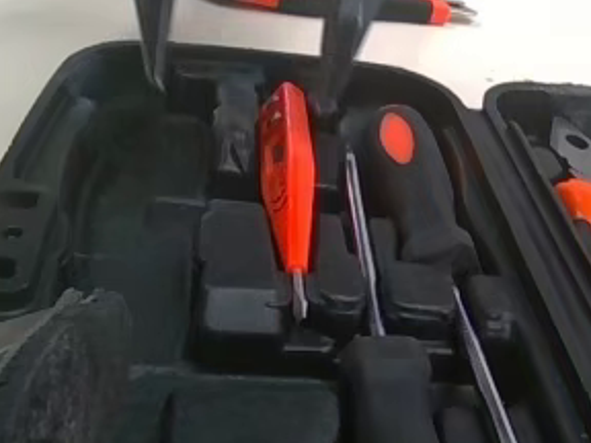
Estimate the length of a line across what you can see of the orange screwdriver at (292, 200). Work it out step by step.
Real size ≈ 1.6 cm
Edges: (261, 200), (317, 200)
Apparent size = 317 - 261 = 56 px
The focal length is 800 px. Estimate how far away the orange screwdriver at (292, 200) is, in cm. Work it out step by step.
Depth = focal length × real size / apparent size = 800 × 1.6 / 56 = 22.9 cm
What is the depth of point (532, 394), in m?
0.189
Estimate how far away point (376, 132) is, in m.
0.269
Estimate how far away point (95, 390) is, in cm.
8.5
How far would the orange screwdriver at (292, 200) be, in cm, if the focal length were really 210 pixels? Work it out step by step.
Depth = focal length × real size / apparent size = 210 × 1.6 / 56 = 6.0 cm
